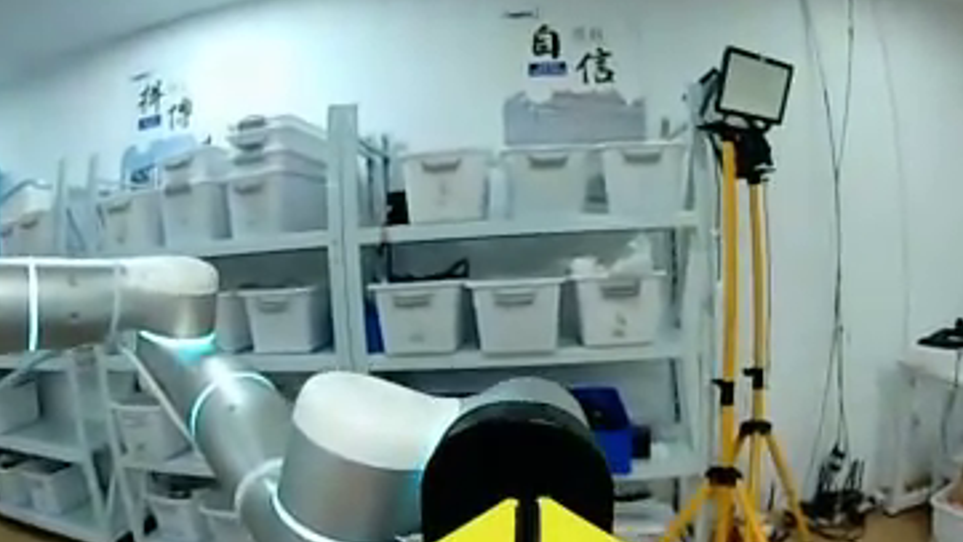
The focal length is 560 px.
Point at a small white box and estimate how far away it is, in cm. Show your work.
Position in the image: (516, 311)
Edges: (476, 315), (558, 315)
Span in pixels = 558 − 476 = 82 px
Physical span ≈ 25.1 cm
Distance = focal length × physical span / span in pixels = 560 × 25.1 / 82 = 171.4 cm
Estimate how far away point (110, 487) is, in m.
1.976
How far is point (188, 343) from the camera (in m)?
0.532
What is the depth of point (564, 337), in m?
1.853
